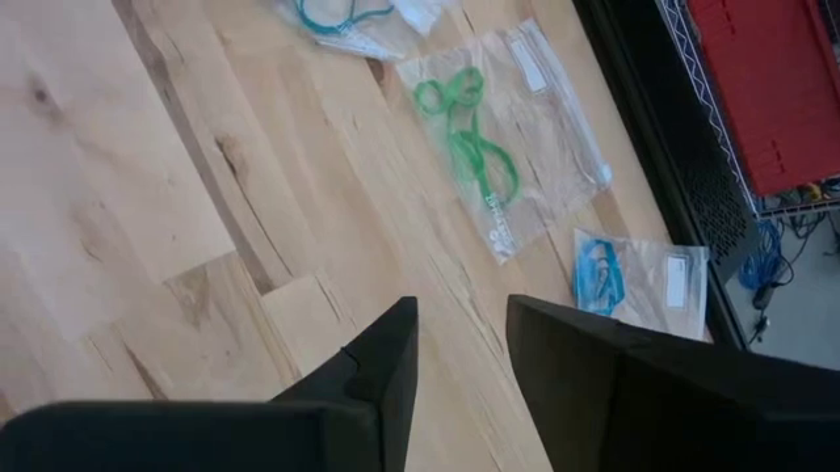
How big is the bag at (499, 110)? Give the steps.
Actual span ≈ 15.9 cm
Edge pixels: (467, 45), (555, 220)
Apparent span = √((555 − 467)² + (220 − 45)²) = 196 px
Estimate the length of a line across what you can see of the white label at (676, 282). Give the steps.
Actual span ≈ 4.8 cm
Edge pixels: (676, 256), (676, 307)
Apparent span = 307 − 256 = 51 px
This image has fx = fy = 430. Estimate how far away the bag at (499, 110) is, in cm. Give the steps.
Depth = focal length × actual span ÷ apparent span = 430 × 15.9 ÷ 196 = 34.9 cm
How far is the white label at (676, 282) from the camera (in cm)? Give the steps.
Depth = focal length × actual span ÷ apparent span = 430 × 4.8 ÷ 51 = 40.5 cm
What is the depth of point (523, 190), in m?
0.341
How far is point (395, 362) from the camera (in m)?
0.072
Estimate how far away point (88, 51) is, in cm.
22.9
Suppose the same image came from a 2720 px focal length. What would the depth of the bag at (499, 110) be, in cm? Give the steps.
Depth = focal length × actual span ÷ apparent span = 2720 × 15.9 ÷ 196 = 220.7 cm
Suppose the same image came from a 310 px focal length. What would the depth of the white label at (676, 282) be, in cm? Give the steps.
Depth = focal length × actual span ÷ apparent span = 310 × 4.8 ÷ 51 = 29.2 cm
